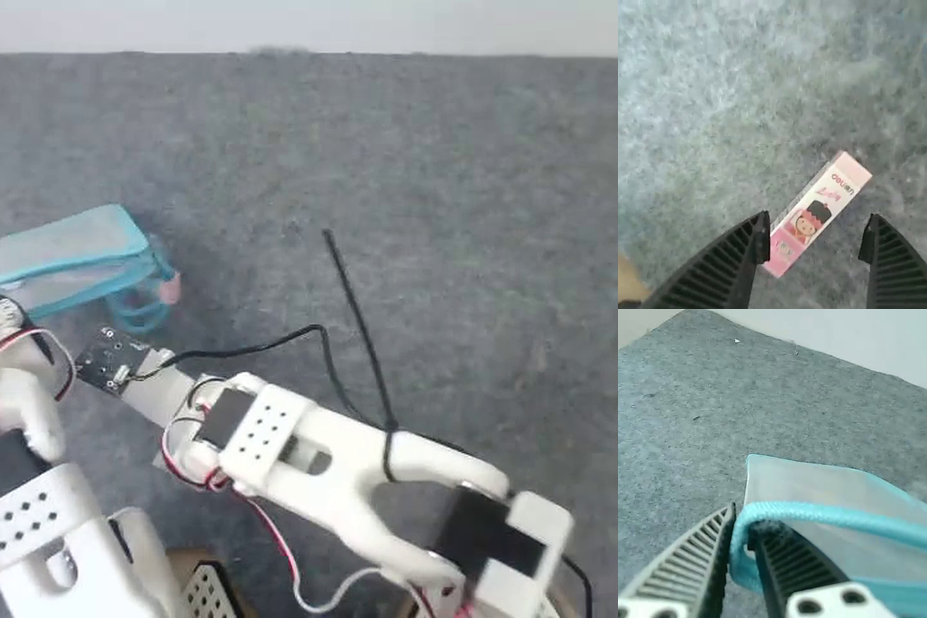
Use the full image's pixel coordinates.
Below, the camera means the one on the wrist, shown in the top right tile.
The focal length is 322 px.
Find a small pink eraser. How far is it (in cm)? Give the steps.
Position in the image: (826, 196)
Endpoints: (762, 265), (857, 161)
Apparent size = sqrt((857 - 762)^2 + (265 - 161)^2) = 141 px
Physical size ≈ 5.8 cm
Depth = focal length * physical size / apparent size = 322 * 5.8 / 141 = 13.2 cm
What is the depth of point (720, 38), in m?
0.141
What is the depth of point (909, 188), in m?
0.146
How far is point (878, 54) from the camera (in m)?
0.136
